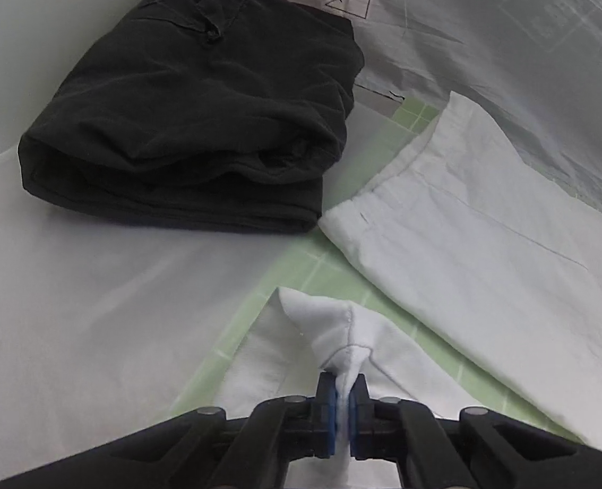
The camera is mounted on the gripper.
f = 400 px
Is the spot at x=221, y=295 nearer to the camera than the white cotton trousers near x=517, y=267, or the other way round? the spot at x=221, y=295
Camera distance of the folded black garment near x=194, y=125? 23.6 cm
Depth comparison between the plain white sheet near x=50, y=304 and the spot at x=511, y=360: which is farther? the spot at x=511, y=360
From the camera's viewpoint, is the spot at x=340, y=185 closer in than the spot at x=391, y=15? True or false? true
